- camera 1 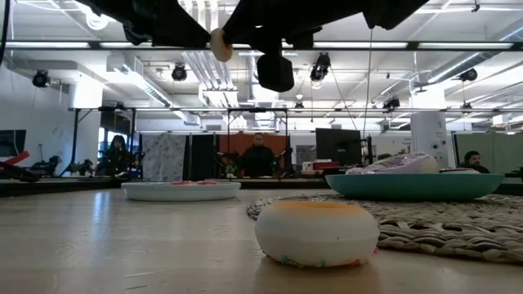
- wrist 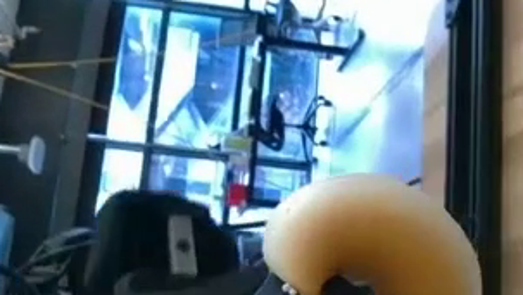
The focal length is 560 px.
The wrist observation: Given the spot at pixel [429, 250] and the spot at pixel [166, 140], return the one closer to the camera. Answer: spot at pixel [429, 250]
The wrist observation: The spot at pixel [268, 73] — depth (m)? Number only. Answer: 4.38
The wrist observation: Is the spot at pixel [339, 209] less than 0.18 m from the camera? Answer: Yep.
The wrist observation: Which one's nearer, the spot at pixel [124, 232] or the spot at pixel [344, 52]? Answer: spot at pixel [124, 232]
